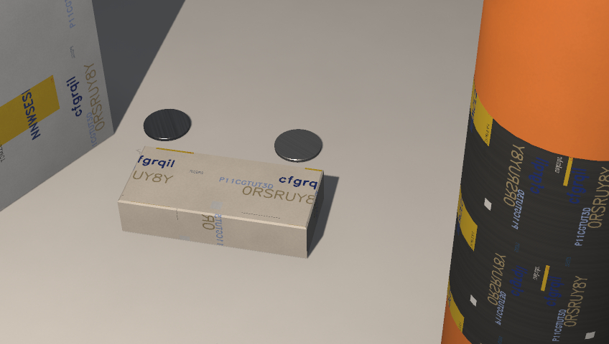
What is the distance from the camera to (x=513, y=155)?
0.350 m

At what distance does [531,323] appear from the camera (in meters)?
0.392

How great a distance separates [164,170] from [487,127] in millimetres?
213

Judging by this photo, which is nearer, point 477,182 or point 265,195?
point 477,182

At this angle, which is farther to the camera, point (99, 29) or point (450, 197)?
point (99, 29)

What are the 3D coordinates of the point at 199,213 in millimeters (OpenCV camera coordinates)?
(-49, 19, 504)

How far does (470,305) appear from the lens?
41.0 centimetres

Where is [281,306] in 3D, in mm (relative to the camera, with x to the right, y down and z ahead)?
(-10, 61, 488)

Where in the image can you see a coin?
(298, 145)

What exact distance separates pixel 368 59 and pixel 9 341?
0.868 ft

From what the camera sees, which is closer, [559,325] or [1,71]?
[559,325]

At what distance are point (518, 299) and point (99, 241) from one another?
0.219m

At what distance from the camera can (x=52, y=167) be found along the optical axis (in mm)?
550

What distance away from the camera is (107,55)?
2.066 feet

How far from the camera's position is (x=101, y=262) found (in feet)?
1.669

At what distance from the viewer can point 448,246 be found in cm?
51.5

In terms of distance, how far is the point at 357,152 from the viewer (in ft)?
1.855

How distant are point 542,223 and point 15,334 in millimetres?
245
